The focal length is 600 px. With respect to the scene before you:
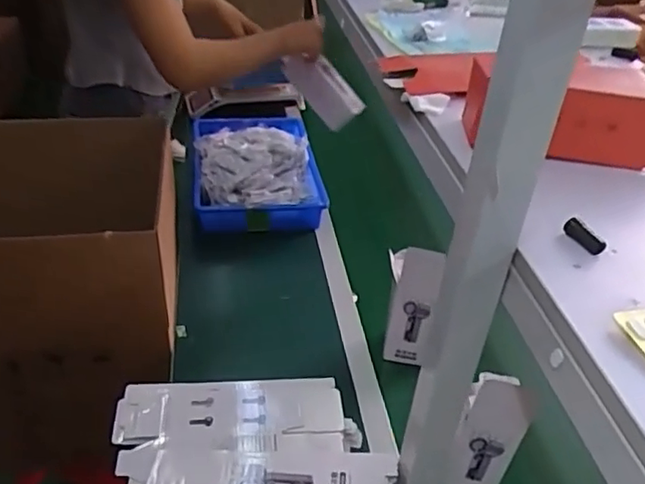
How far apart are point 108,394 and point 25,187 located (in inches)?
16.46

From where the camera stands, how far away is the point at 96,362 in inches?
38.20

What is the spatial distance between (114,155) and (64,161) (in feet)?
0.331

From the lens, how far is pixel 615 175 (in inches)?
25.19

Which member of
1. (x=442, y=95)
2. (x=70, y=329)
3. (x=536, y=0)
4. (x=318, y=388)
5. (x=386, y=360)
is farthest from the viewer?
(x=386, y=360)

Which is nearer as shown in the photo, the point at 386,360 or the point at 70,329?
the point at 70,329

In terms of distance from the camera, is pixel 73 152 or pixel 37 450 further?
pixel 73 152

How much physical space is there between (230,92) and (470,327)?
126.3 centimetres

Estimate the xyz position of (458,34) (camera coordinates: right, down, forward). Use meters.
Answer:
(0.207, -0.317, 0.922)

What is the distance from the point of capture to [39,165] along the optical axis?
3.605 feet

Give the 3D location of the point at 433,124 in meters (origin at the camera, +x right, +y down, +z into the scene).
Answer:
(0.133, -0.142, 0.727)

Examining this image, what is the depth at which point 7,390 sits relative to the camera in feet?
3.128

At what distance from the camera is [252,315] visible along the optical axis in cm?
138.6

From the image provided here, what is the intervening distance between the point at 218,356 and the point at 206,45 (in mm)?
707

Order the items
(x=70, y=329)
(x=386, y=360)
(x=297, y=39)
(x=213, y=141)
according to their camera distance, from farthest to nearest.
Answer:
(x=213, y=141) → (x=297, y=39) → (x=386, y=360) → (x=70, y=329)

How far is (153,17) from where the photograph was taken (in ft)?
3.474

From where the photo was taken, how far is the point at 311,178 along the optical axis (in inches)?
55.59

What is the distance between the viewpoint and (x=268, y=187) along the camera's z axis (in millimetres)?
1312

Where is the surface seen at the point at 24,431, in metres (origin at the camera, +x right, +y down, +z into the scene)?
(-0.501, 0.318, 0.978)

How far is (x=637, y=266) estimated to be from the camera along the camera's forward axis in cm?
50.6

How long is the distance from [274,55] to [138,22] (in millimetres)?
307

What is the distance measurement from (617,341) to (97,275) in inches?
28.28
